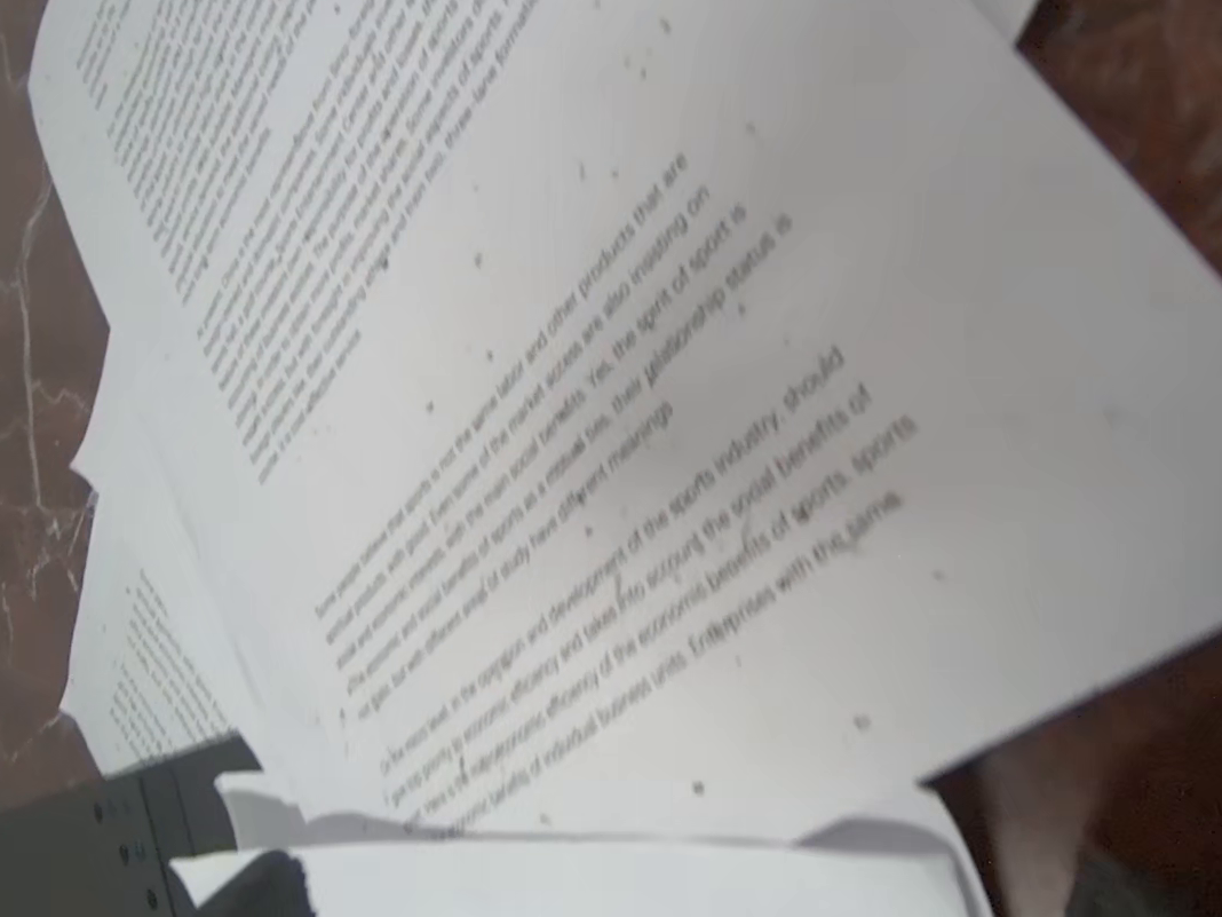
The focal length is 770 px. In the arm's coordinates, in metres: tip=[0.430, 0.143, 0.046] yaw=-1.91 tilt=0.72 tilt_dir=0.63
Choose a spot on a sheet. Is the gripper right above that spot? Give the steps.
Sheet: at (721, 419)
Spot straight below the gripper: (792, 780)
Gap right in the picture ≈ -0.014 m
Gap up in the picture ≈ 0.052 m
Picture right, in the arm's axes = (cos(yaw), sin(yaw)) = (cos(-1.91), sin(-1.91)) = (-0.333, -0.943)
Picture up, in the arm's axes = (-sin(yaw), cos(yaw)) = (0.943, -0.333)
Move = gap right * picture right + gap up * picture up = -0.014 * (-0.333, -0.943) + 0.052 * (0.943, -0.333) = (0.054, -0.004) m
New position = tip + move = (0.430, 0.143) + (0.054, -0.004) = (0.484, 0.139) m
Length of the move = sqrt(0.054^2 + (-0.004)^2) = 0.054 m
Lined up (within 0.02 m)? 0.054 >= 0.02, so no
